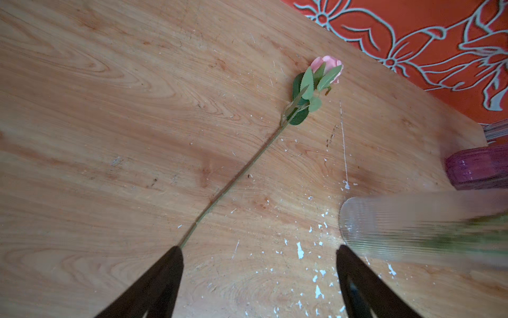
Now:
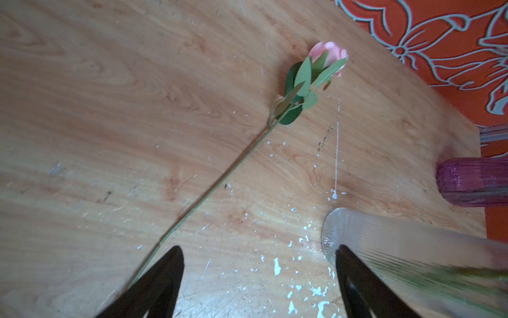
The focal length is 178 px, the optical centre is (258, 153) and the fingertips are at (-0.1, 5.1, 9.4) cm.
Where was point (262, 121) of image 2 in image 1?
[275, 123]
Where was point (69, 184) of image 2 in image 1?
[126, 172]
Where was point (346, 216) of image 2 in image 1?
[360, 204]
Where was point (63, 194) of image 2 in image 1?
[121, 180]
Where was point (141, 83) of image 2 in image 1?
[178, 95]
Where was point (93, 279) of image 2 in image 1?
[143, 252]
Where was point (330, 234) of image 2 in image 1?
[347, 221]
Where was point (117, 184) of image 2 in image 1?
[161, 173]
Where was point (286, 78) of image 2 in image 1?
[292, 87]
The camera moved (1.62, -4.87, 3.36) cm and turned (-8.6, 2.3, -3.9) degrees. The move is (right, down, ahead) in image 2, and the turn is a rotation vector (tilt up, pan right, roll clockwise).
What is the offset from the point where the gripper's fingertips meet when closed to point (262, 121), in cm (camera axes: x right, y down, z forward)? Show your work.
Match in image 1: (275, 123)
Lens distortion: small
With the camera's turn undone = (275, 123) rotated by (8.6, -2.3, 3.9) degrees = (271, 96)
Parallax in y = 96 - 121 = -25 px
Pixels from centre = 96 - 153 = -57 px
Depth = (focal length · move down - pixels from centre · move ahead) / parallax = (178 · (-4.87) - (-57) · 3.36) / (-25) = (-866.86 - (-191.52)) / (-25) = -675.34 / (-25) = 27.0 cm
Right of the camera ≈ 0.7 cm
Down from the camera ≈ -4.4 cm
Offset = (right, down, depth) - fingertips = (0.7, -4.4, 27.0) - (-0.1, 5.1, 9.4) = (0.8, -9.5, 17.6) cm
Is that point where the fingertips would close? no
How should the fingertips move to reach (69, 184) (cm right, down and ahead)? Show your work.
Match in image 1: (126, 172)
Lens distortion: small
With the camera's turn undone = (126, 172) rotated by (8.6, -2.3, 3.9) degrees = (115, 136)
Parallax in y = 136 - 184 = -48 px
Pixels from centre = 136 - 153 = -17 px
Depth = (focal length · move down - pixels from centre · move ahead) / parallax = (178 · (-4.87) - (-17) · 3.36) / (-48) = (-866.86 - (-57.12)) / (-48) = -809.74 / (-48) = 16.9 cm
Right of the camera = (x - centre x) · depth / focal length = (69 - 258) · 16.9 / 178 = -17.9 cm
Down from the camera = (y - centre y) · depth / focal length = (184 - 153) · 16.9 / 178 = 2.9 cm
Offset = (right, down, depth) - fingertips = (-17.9, 2.9, 16.9) - (-0.1, 5.1, 9.4) = (-17.8, -2.2, 7.5) cm
Is that point where the fingertips would close? no
